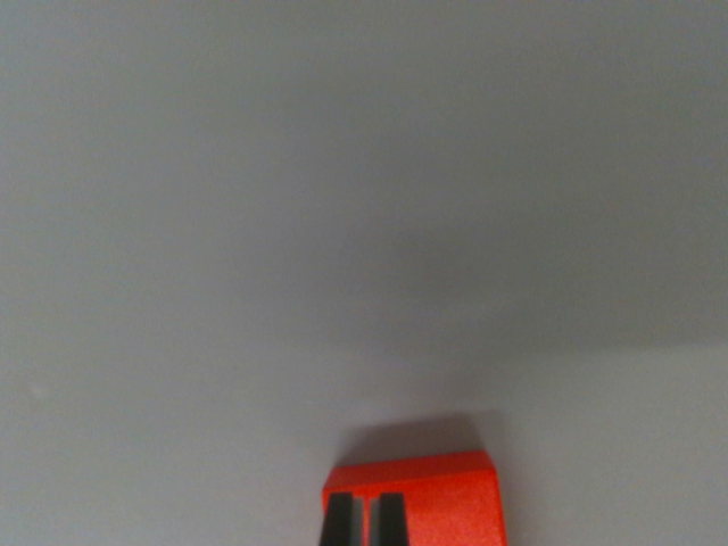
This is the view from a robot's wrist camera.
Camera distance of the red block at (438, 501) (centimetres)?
17.4 cm
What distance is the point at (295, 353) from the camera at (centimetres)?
19.6 cm
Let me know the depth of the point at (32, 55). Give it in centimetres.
19.7 cm
